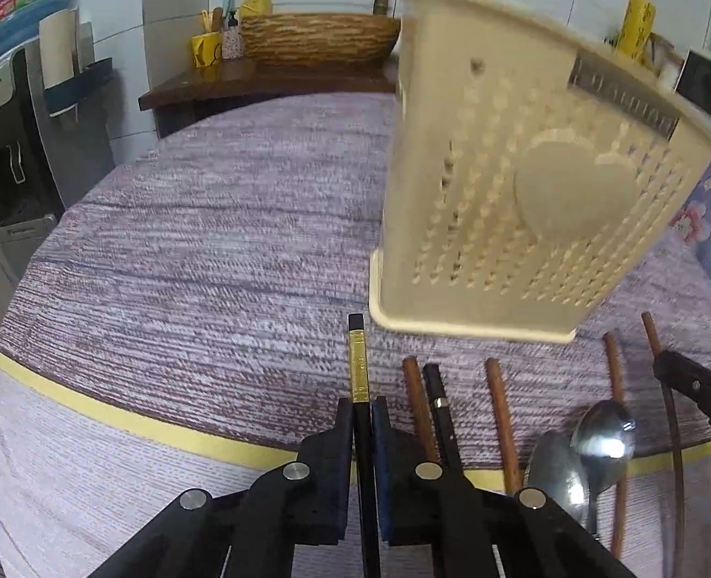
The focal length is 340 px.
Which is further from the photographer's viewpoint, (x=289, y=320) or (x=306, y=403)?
(x=289, y=320)

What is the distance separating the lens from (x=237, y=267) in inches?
7.78

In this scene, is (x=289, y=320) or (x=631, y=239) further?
(x=289, y=320)

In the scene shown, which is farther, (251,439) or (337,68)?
(337,68)

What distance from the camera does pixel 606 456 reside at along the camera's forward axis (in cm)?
11.2

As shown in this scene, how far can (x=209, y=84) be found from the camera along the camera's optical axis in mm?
566

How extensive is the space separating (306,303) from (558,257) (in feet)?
0.431

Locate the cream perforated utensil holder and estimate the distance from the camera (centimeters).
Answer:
(519, 201), 11.0 centimeters

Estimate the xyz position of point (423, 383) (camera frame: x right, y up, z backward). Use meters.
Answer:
(0.033, -0.045, -0.154)

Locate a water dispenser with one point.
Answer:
(2,163)

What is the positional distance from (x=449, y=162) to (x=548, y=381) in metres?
0.133

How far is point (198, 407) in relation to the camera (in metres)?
0.136

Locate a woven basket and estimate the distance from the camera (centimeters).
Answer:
[318,38], 54.0 centimeters

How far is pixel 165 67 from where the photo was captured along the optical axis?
0.620 m

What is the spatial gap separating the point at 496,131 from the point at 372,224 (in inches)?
5.77

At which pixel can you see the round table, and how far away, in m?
(198, 261), 0.198 m

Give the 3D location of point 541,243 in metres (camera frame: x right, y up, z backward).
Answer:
(0.078, 0.021, -0.125)

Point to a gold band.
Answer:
(359, 359)

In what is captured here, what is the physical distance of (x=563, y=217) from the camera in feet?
0.365

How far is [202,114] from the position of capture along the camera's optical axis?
640 millimetres

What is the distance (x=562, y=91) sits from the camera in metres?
0.075

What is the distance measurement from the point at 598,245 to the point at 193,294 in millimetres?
214
